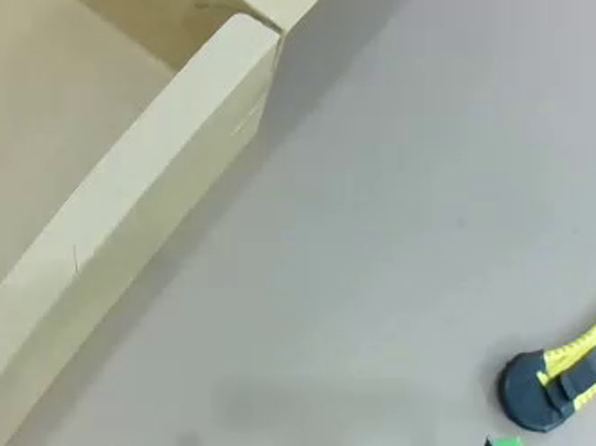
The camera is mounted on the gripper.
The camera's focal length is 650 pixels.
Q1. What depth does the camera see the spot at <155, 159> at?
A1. ~0.184 m.

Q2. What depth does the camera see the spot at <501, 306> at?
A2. ~0.280 m.

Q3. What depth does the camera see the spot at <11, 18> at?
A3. ~0.276 m.

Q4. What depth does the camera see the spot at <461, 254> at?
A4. ~0.283 m.

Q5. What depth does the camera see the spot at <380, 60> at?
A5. ~0.298 m.

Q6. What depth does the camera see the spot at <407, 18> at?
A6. ~0.305 m.

